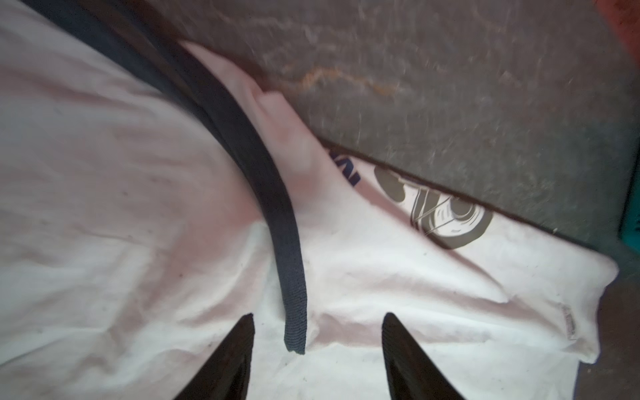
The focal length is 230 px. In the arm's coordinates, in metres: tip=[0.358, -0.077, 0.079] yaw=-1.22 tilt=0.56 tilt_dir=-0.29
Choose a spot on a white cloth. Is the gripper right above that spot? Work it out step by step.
White cloth: pixel (136, 253)
Where the gripper would land: (287, 283)
Gap right in the image ~ -0.083 m
Gap up in the image ~ 0.022 m
Image right, in the arm's axes = (cos(yaw), sin(yaw)) = (cos(-1.22), sin(-1.22)) = (0.344, -0.939)
Image up, in the arm's axes = (-sin(yaw), cos(yaw)) = (0.939, 0.344)
Move = gap right * image right + gap up * image up = -0.083 * (0.344, -0.939) + 0.022 * (0.939, 0.344) = (-0.008, 0.086) m
Target = tip + move = (0.358, -0.077) + (-0.008, 0.086) = (0.350, 0.009) m
Length of the move = sqrt((-0.008)**2 + 0.086**2) = 0.086 m
Lined up (within 0.02 m)? 0.086 >= 0.02, so no
